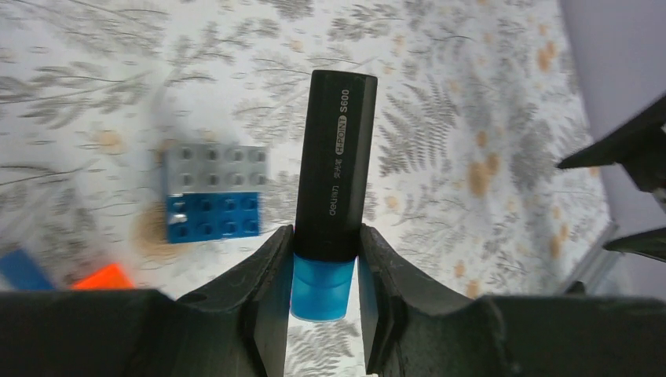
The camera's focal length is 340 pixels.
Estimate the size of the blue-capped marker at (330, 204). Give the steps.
Physical span ≈ 10.2 cm
Opposite edges: (317, 320), (345, 72)
Apparent span = √((345 − 317)² + (320 − 72)²) = 250 px
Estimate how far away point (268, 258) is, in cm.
10.3
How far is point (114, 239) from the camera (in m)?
0.218
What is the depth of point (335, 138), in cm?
12.4
